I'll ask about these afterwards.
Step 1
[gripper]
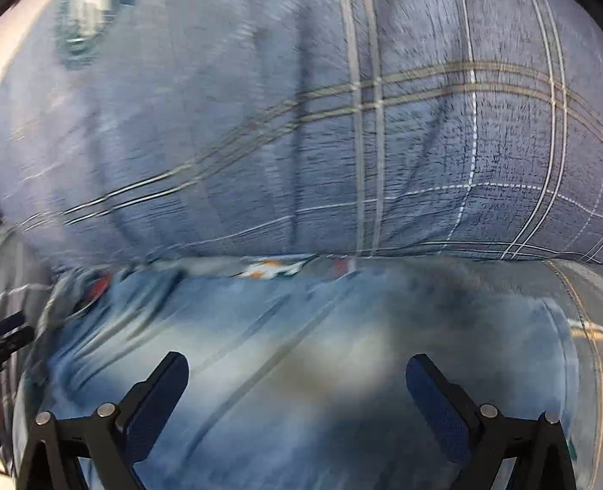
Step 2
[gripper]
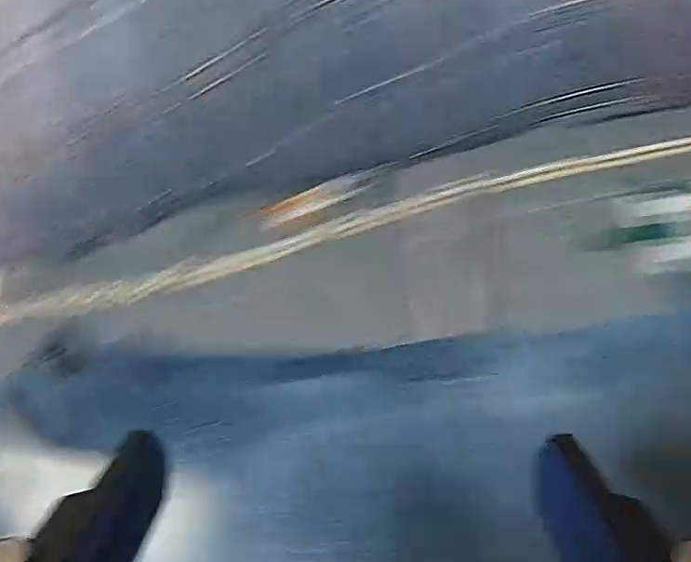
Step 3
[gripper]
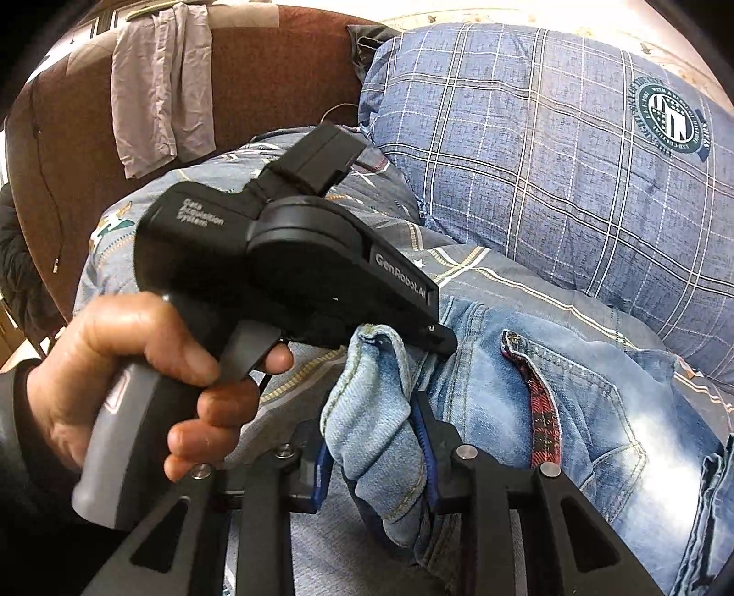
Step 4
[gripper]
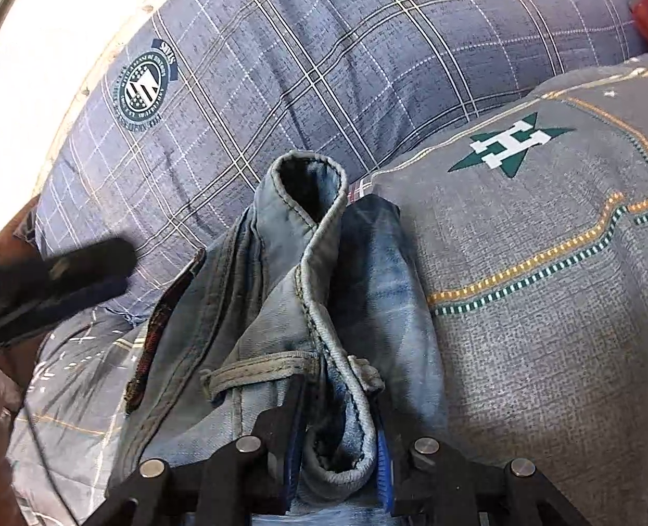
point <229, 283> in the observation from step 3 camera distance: 8.2 cm.
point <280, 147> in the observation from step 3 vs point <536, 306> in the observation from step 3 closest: Point <536, 306> in the observation from step 3.
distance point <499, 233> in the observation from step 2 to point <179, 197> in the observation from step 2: 28.2 cm.
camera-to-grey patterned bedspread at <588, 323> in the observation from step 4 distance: 9.5 cm.
